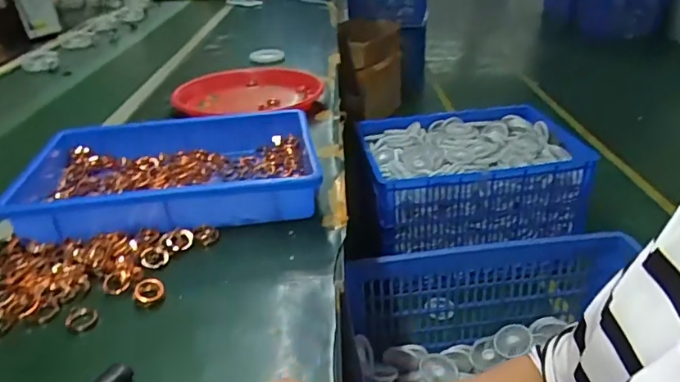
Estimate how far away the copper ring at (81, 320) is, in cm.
48.8
